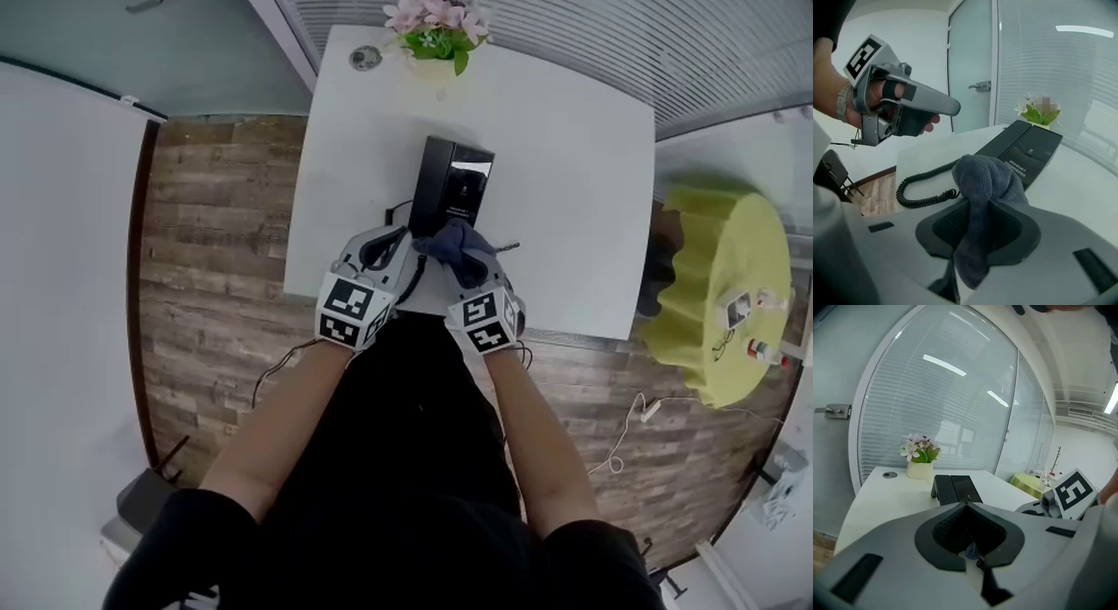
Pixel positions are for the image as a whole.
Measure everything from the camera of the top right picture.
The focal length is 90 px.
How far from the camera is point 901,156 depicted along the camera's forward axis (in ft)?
0.88

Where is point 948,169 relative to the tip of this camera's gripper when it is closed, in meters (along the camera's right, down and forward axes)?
(-0.046, -0.016, 0.096)

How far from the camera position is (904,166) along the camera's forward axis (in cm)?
22.6

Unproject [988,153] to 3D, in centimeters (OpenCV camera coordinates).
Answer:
(4.4, 0.1, 16.8)

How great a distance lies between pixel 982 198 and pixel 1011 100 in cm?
59.8

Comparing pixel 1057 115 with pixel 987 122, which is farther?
pixel 987 122

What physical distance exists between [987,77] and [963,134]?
542 mm

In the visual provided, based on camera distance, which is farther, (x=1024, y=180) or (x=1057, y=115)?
(x=1057, y=115)

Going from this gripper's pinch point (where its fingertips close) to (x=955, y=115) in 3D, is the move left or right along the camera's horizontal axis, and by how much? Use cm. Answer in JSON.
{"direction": "left", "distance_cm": 2.4}

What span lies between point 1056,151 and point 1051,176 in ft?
0.56

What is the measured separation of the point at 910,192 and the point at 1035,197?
0.775ft

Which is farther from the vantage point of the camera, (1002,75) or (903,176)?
(1002,75)

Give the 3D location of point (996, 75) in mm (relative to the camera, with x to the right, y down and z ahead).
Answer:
(191, -515, 463)

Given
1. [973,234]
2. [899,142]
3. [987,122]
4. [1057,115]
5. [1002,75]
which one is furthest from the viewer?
[899,142]

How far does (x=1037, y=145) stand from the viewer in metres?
0.13

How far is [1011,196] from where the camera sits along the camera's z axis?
3.74 inches

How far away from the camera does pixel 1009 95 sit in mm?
471

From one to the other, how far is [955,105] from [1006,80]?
1.901 ft

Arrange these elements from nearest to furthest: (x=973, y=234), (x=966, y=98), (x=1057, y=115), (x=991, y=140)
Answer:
(x=973, y=234), (x=991, y=140), (x=1057, y=115), (x=966, y=98)

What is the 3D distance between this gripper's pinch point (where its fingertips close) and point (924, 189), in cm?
10.6

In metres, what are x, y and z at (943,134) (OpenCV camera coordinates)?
(-0.375, -0.301, 1.483)

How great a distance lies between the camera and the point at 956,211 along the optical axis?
0.07 metres

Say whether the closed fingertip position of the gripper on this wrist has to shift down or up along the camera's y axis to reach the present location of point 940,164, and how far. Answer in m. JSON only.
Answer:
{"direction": "up", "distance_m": 0.023}

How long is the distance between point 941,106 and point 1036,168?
0.16m

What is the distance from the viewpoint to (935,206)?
79 millimetres

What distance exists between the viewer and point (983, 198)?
9.5cm

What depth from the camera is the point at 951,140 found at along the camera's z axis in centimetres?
35.2
